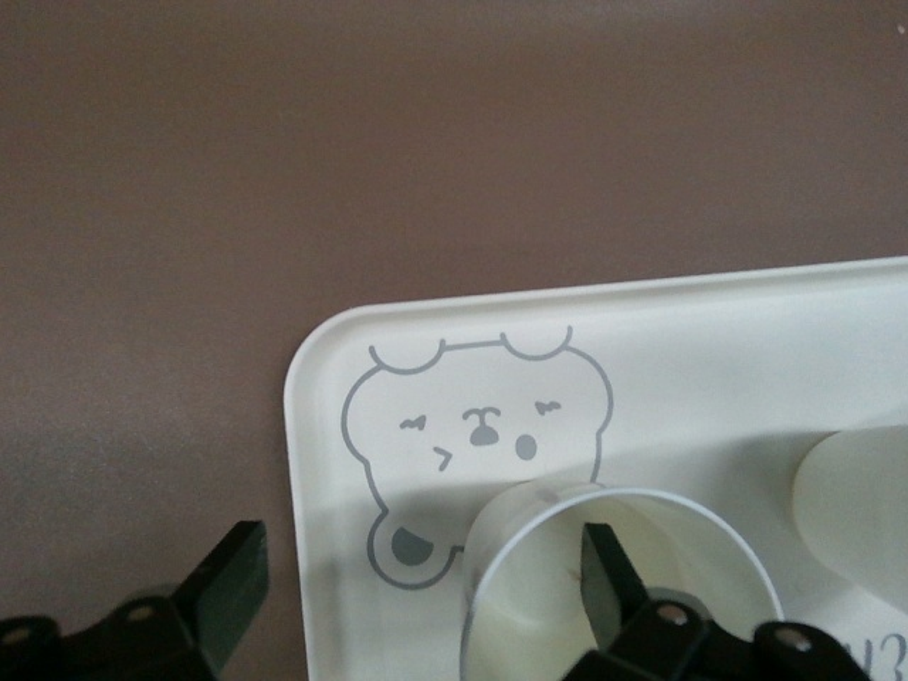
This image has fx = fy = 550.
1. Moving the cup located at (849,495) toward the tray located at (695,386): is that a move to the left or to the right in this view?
left
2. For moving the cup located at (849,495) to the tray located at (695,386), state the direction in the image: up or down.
up
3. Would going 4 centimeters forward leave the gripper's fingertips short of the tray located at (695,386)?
yes
